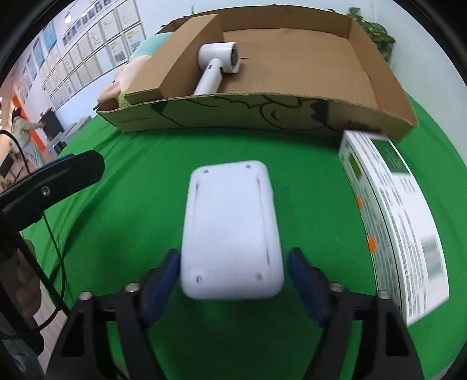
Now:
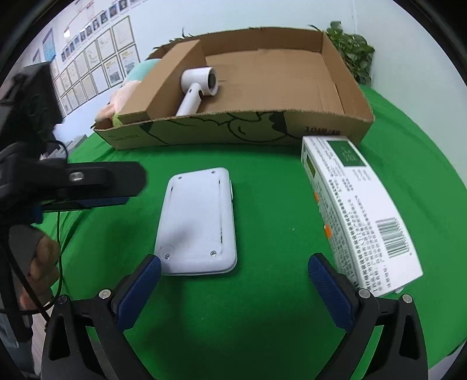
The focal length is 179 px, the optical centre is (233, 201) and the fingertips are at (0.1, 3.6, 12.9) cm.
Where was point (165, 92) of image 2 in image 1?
[179, 68]
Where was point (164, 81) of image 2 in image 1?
[179, 56]
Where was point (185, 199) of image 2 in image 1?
[216, 200]
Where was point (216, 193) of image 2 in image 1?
[255, 195]
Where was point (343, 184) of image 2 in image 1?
[393, 196]
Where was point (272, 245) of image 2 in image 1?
[316, 262]
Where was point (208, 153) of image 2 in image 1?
[234, 139]
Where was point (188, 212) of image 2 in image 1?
[221, 219]
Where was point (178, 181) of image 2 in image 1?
[204, 176]
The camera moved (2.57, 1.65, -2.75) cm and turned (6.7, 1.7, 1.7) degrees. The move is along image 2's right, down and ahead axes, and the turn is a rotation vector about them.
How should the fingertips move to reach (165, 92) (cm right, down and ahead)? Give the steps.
Match in image 1: (179, 68)
Lens distortion: too large to triangulate
Depth ≈ 22.3 cm
Right of the camera ≈ -10.5 cm
Down from the camera ≈ -16.8 cm
Offset = (right, down, depth) - fingertips = (-10.5, -16.8, 22.3) - (0.1, 3.6, 12.9) = (-10.6, -20.4, 9.4) cm
If I closed now, would that point be between the fingertips? no
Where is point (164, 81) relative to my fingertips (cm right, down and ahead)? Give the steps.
Match in image 1: (179, 56)
Lens distortion: too large to triangulate
Depth ≈ 21.3 cm
Right of the camera ≈ -10.5 cm
Down from the camera ≈ -18.2 cm
Offset = (right, down, depth) - fingertips = (-10.5, -18.2, 21.3) - (0.1, 3.6, 12.9) = (-10.6, -21.8, 8.4) cm
If I closed now, would that point be between the fingertips? no
